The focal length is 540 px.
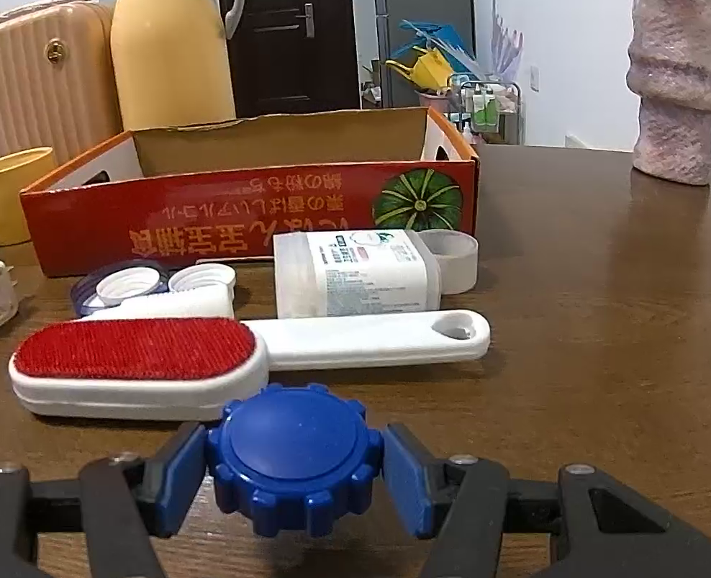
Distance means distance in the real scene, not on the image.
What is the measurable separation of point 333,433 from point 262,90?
4.848 metres

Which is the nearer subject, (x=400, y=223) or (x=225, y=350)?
(x=225, y=350)

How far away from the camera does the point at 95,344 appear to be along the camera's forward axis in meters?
0.230

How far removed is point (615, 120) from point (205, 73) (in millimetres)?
1025

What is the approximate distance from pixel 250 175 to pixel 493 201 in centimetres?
23.8

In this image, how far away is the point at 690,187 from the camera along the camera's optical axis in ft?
1.755

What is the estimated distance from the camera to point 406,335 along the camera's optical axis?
24.5 cm

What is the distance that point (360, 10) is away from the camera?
164.81 inches

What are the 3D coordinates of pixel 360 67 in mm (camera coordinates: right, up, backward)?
(75, 1936, -4415)

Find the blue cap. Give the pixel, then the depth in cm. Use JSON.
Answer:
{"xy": [294, 470], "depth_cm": 12.2}

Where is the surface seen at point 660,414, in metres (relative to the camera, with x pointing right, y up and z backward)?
(0.145, -0.057, -0.217)

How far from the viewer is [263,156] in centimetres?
54.9

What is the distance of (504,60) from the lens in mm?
2164

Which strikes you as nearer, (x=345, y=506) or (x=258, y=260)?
(x=345, y=506)

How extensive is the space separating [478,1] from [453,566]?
2990mm

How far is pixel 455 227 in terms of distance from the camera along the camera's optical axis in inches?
13.71

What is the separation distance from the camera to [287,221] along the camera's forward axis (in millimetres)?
347

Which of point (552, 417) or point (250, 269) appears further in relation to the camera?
point (250, 269)
